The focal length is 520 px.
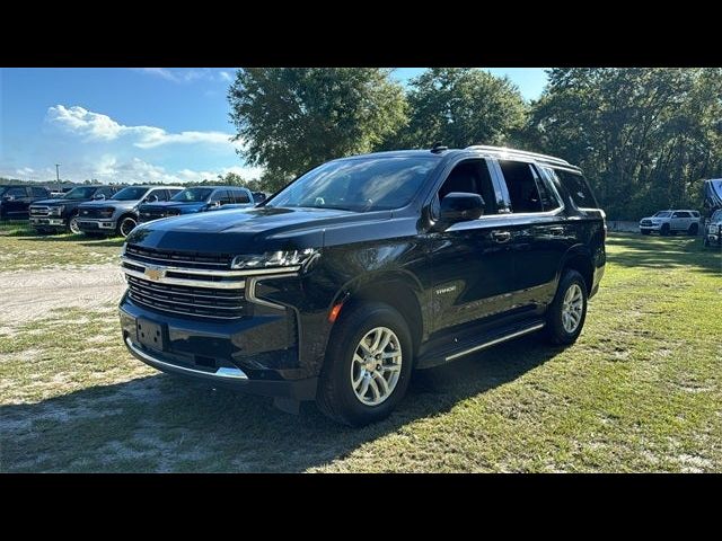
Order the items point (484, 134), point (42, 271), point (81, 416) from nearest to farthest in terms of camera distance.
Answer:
1. point (81, 416)
2. point (42, 271)
3. point (484, 134)

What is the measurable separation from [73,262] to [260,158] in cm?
2088

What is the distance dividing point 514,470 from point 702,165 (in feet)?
190

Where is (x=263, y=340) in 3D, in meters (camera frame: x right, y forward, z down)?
(-0.59, 3.17, 0.43)

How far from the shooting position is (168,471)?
3109mm

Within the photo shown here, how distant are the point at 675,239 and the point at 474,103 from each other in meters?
22.6

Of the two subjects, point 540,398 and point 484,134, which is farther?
point 484,134

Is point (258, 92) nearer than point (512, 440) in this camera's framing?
No

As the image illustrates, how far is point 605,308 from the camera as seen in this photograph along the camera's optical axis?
26.3 ft

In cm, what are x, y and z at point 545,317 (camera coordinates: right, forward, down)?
(198, 560, 50)

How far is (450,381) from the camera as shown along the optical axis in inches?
187

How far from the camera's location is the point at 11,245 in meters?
15.6

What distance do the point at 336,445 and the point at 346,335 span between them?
75cm

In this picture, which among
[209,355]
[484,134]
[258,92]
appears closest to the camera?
[209,355]

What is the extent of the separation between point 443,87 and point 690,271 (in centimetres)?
3819

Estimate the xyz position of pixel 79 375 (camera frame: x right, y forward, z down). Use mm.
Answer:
(-2509, 4652, 940)

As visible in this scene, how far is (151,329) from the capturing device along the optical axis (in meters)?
3.53

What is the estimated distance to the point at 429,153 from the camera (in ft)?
15.2

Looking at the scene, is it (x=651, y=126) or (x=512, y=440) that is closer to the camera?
(x=512, y=440)

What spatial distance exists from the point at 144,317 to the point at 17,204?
24632 millimetres

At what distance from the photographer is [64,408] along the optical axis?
3.97 m

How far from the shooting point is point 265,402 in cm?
419

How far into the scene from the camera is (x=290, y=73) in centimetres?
2870
